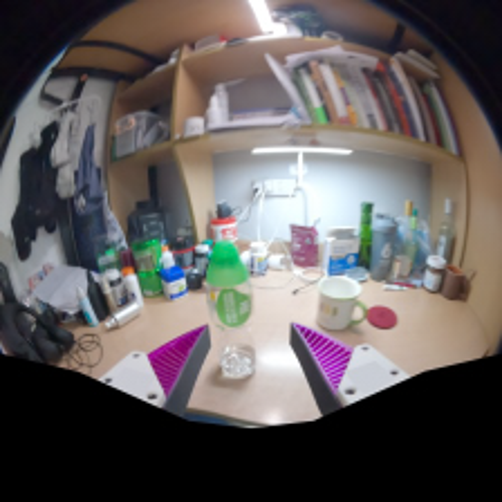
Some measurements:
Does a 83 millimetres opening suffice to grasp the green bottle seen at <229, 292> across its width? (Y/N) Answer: Y
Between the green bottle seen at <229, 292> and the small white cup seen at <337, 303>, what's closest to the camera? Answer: green bottle
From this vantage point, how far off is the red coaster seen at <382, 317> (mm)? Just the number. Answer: 379
